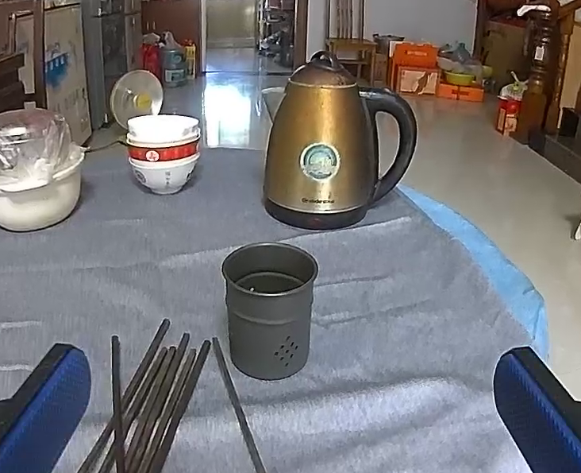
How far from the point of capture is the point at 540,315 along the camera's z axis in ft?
1.425

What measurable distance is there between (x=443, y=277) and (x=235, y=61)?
4631 mm

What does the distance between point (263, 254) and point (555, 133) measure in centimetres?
309.1

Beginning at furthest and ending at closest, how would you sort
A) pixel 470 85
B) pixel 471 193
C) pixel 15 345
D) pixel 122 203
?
pixel 470 85, pixel 471 193, pixel 122 203, pixel 15 345

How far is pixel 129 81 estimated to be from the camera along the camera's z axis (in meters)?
2.553

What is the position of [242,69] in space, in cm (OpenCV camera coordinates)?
(-48.2, -166.3, 468.4)

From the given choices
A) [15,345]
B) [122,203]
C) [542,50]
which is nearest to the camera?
[15,345]

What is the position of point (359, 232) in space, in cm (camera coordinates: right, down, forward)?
(8.4, -0.4, 59.7)

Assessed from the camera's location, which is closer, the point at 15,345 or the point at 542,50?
the point at 15,345

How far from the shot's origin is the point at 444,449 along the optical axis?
1.031 feet

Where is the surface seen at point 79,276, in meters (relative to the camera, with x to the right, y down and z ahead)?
(-0.226, 0.045, 0.491)

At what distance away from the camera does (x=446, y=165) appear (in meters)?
2.560

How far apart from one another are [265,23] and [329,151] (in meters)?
4.537

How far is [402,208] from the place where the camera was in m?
0.659

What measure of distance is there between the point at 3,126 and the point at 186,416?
46.1 cm

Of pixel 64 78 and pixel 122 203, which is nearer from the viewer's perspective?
pixel 122 203

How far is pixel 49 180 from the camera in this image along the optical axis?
1.921 ft

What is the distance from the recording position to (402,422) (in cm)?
33.7

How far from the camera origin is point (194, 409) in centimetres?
34.5

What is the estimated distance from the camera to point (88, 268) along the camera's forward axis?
50.4 centimetres

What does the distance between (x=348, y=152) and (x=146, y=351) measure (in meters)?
0.352

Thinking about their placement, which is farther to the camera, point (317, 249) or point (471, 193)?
point (471, 193)

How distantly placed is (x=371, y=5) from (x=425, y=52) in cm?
75.7
